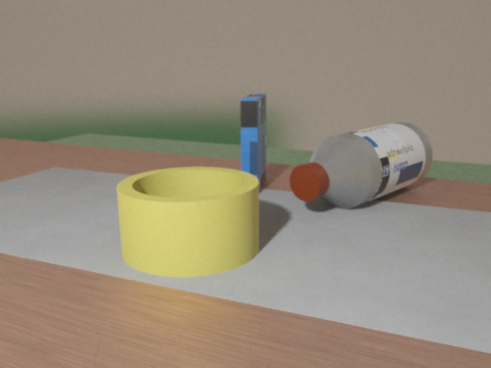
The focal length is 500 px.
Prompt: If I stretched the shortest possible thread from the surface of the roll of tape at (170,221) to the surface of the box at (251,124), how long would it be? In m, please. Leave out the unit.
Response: 0.093

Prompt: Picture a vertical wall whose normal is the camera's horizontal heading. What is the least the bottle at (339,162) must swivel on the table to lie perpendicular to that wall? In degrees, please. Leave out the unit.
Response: 45

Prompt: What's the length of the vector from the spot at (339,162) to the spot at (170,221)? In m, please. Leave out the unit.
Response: 0.166

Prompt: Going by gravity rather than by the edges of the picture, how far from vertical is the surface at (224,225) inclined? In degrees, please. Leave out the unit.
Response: 0

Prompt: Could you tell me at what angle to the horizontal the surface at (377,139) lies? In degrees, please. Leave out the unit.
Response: 32

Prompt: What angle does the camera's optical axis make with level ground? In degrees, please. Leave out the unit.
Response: 15

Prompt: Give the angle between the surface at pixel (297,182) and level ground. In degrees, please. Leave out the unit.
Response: 90

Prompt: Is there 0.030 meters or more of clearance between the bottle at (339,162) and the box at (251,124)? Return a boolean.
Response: True

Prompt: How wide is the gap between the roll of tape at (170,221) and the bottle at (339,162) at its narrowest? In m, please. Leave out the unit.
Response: 0.051

